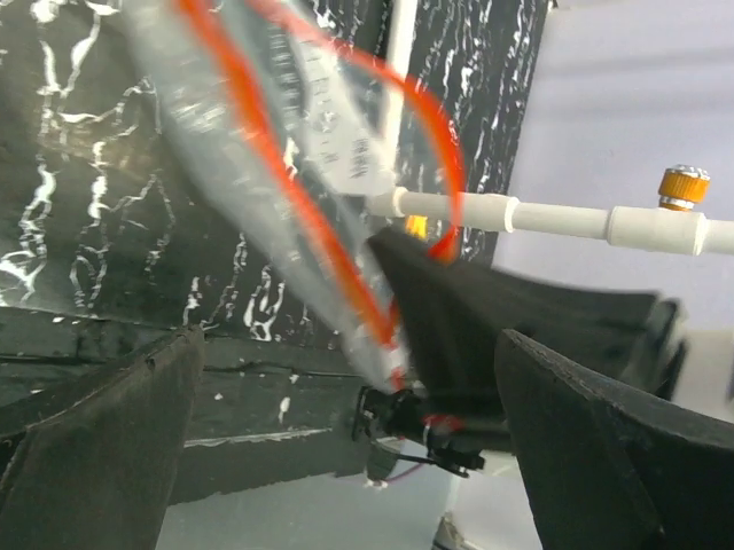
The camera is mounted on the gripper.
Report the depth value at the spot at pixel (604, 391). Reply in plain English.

The z-distance from the camera to the spot at pixel (604, 391) is 9.5 cm.

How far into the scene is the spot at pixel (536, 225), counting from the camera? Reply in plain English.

The distance from the camera to the spot at pixel (536, 225) is 45.9 cm.

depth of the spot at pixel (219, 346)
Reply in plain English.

In this image, the depth of the spot at pixel (219, 346) is roughly 44.4 cm.

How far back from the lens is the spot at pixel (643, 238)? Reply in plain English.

The spot at pixel (643, 238) is at a depth of 40.1 cm.

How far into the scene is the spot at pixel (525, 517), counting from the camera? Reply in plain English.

Measured from the camera, the spot at pixel (525, 517) is 84.4 cm away.

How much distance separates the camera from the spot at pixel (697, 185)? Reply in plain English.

The camera sees the spot at pixel (697, 185) at a depth of 46.0 cm.

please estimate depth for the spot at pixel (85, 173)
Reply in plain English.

The spot at pixel (85, 173) lies at roughly 32.8 cm from the camera.

